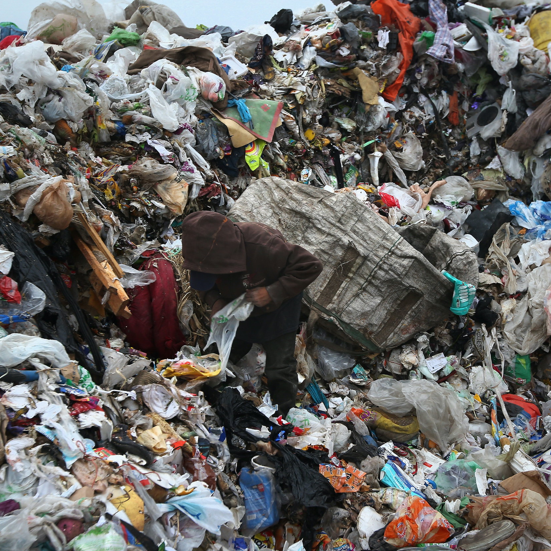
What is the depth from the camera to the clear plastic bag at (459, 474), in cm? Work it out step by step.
Opposite edges: (434, 479), (475, 479)
True span parallel to the image plane ≈ 25.7 cm
Apparent span = 475 − 434 = 41 px
Focal length ≈ 540 px
Depth = focal length × true span ÷ apparent span = 540 × 25.7 ÷ 41 = 338.5 cm
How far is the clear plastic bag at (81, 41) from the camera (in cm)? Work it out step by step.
Opposite edges: (62, 41), (96, 41)
True span parallel to the image plane ≈ 33.2 cm
Apparent span = 96 − 62 = 34 px
Depth = focal length × true span ÷ apparent span = 540 × 33.2 ÷ 34 = 527.3 cm
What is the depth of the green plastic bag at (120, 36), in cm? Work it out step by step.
Opposite edges: (110, 34), (139, 41)
True span parallel to the image plane ≈ 31.8 cm
Apparent span = √((139 − 110)² + (41 − 34)²) = 30 px
Depth = focal length × true span ÷ apparent span = 540 × 31.8 ÷ 30 = 572.4 cm
